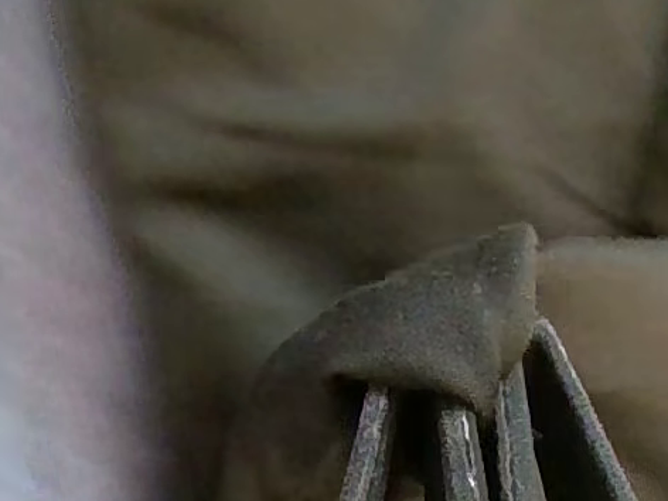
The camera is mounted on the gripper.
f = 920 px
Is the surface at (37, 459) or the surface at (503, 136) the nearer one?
the surface at (37, 459)
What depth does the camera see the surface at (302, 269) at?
5.8in
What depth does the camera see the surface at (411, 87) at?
6.1in
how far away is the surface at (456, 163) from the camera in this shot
6.3in
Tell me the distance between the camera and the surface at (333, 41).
5.8in
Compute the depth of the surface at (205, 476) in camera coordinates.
5.7in
